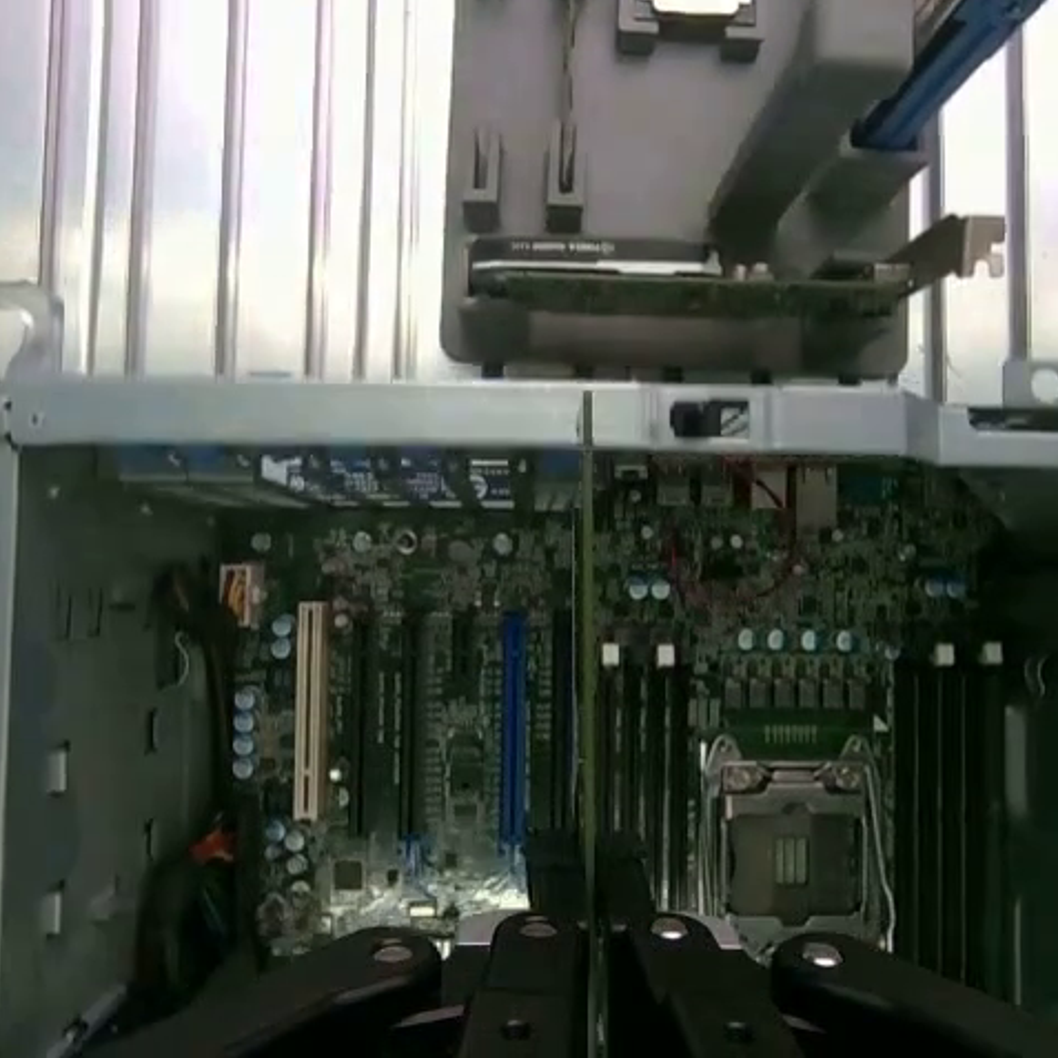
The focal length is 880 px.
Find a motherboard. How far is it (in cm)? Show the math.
Position in the image: (407, 735)
Endpoints: (234, 707), (893, 704)
Size in pixels = √((893 − 234)² + (707 − 704)²) = 659 px
Real size ≈ 27.3 cm
Depth = focal length × real size ÷ size in pixels = 880 × 27.3 ÷ 659 = 36.5 cm
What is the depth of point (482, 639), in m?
0.365
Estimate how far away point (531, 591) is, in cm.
36.7
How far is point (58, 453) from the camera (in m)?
0.236
